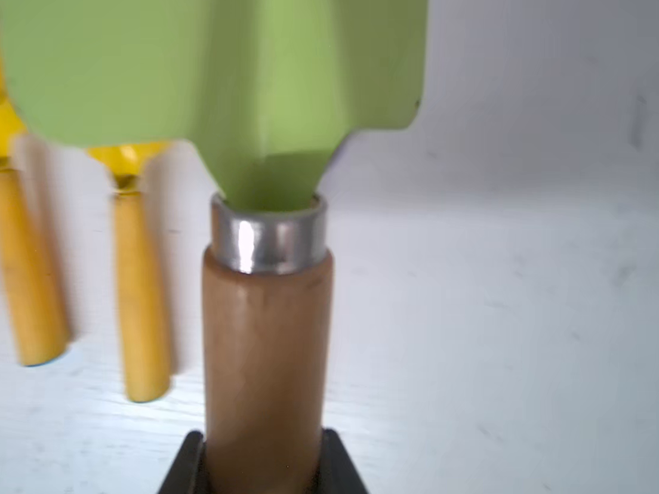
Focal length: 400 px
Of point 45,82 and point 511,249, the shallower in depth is point 45,82.
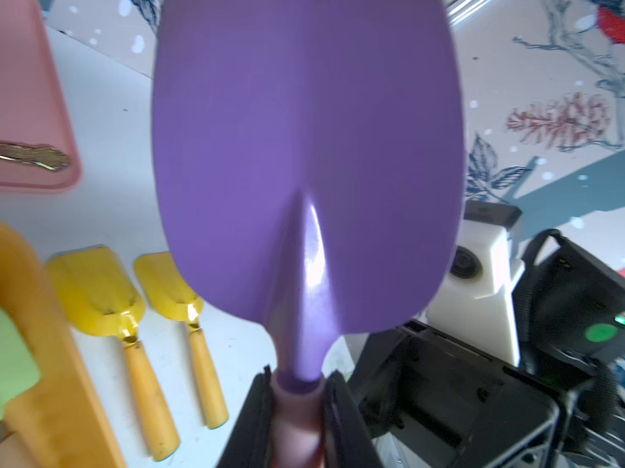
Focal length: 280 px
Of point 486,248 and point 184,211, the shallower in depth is point 184,211.
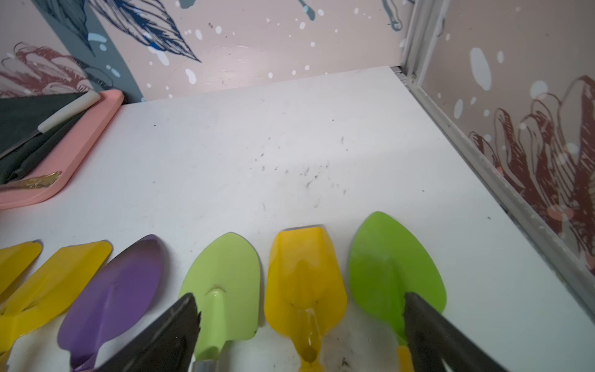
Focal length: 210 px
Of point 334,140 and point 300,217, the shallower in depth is point 300,217.
